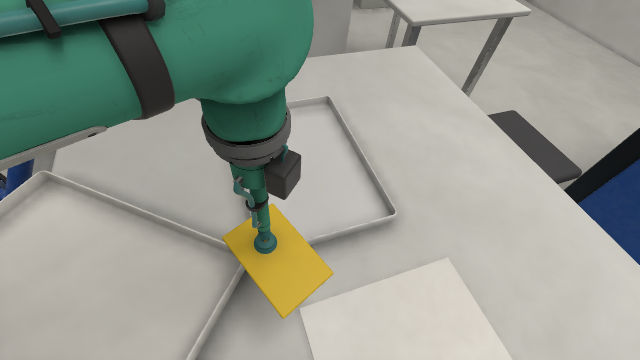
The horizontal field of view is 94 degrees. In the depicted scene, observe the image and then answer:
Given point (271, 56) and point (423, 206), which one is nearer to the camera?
point (271, 56)

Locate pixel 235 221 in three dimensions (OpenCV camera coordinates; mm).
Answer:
(-167, 82, 590)

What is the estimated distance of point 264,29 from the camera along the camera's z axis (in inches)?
6.03

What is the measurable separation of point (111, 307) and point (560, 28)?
4.366 meters

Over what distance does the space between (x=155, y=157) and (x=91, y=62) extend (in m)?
0.632

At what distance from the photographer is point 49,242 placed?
0.531m

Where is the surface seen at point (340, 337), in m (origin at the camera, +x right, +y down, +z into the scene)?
(0.033, 0.250, 0.473)

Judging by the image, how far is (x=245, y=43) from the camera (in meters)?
0.149

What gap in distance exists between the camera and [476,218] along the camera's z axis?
0.638m

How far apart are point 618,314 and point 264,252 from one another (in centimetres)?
63.9

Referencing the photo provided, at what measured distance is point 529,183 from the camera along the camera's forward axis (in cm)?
71.2

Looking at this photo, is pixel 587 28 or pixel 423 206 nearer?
pixel 423 206

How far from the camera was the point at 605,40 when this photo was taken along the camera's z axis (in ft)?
9.727

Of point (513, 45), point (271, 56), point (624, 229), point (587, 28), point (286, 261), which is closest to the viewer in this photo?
point (271, 56)

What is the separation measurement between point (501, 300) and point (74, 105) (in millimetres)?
641

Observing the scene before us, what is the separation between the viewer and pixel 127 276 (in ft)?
1.658

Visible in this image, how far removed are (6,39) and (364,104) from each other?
80.7cm

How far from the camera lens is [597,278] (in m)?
0.573

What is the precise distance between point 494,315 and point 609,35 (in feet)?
12.716

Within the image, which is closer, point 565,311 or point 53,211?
point 565,311

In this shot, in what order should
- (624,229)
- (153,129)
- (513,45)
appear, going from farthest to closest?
(513,45) > (624,229) > (153,129)

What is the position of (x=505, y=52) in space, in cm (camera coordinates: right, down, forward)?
(171.6, -117.9, 275.5)

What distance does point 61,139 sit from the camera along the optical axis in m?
0.118
